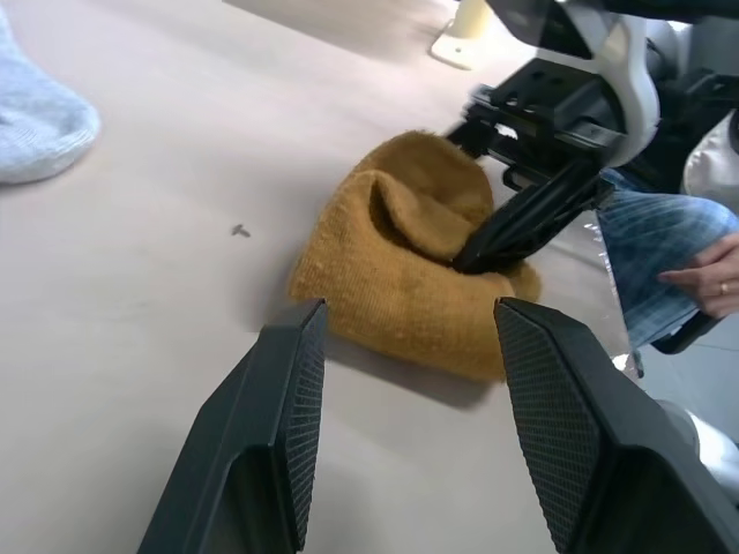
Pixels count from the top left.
[INFO] range to the spot at pixel (639,45): 17.3 centimeters.
[INFO] more distant: the spot at pixel (396,91) or the sock at pixel (404,272): The spot at pixel (396,91).
[INFO] deeper of the spot at pixel (432,21) and the spot at pixel (387,356): The spot at pixel (432,21).
[INFO] measured distance the sock at pixel (404,272) to the spot at pixel (422,22): 41.0 centimeters.
[INFO] the spot at pixel (422,22) distance to camera: 46.6 centimeters.
[INFO] depth at the spot at pixel (364,292): 14.7 centimeters.
